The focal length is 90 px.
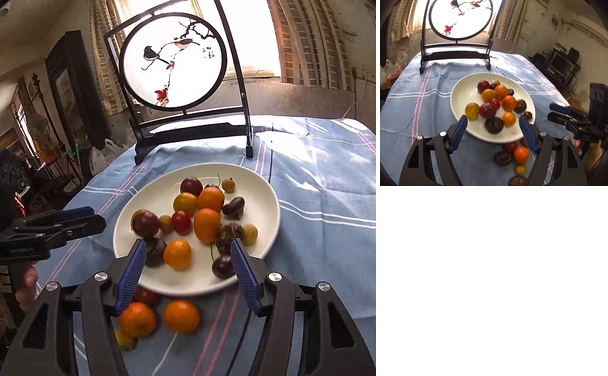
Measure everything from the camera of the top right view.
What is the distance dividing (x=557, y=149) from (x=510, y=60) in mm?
661

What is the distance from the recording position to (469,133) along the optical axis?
18.7 cm

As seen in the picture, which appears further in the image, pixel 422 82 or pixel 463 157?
pixel 422 82

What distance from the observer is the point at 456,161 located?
0.131 meters

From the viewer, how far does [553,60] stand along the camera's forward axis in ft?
4.207

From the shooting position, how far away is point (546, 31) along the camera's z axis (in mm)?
1041

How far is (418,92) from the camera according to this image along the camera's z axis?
0.704ft

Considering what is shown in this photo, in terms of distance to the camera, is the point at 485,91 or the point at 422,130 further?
the point at 485,91

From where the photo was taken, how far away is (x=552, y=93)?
436mm

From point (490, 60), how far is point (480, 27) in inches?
8.97

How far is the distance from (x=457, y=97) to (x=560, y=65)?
1.676 meters

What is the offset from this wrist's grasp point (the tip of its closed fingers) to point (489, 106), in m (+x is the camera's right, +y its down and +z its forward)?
(-0.007, -0.007, 0.061)

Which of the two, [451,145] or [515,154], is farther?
[515,154]

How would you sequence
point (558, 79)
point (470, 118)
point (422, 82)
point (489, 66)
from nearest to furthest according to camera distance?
point (470, 118)
point (422, 82)
point (489, 66)
point (558, 79)

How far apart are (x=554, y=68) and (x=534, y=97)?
1.401m

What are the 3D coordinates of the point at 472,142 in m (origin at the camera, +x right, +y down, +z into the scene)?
(-0.047, 0.110, 0.173)

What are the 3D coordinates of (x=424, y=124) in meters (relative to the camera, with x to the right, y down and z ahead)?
(-0.173, 0.076, 0.159)

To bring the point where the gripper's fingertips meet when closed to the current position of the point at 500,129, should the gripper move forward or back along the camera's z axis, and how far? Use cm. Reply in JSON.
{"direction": "forward", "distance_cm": 6.1}

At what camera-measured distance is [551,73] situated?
1.020m

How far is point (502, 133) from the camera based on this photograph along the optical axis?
0.664ft

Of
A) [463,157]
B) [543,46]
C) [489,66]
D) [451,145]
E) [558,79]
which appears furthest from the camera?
[543,46]

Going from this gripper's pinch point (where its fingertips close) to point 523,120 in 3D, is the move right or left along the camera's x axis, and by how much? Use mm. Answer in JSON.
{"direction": "right", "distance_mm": 38}

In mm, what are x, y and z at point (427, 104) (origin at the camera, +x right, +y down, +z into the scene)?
(-188, 29, 200)

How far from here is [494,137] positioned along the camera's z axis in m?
0.187

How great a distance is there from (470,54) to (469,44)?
0.173ft

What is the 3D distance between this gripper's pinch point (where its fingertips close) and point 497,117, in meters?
0.082

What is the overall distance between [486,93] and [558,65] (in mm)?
1616
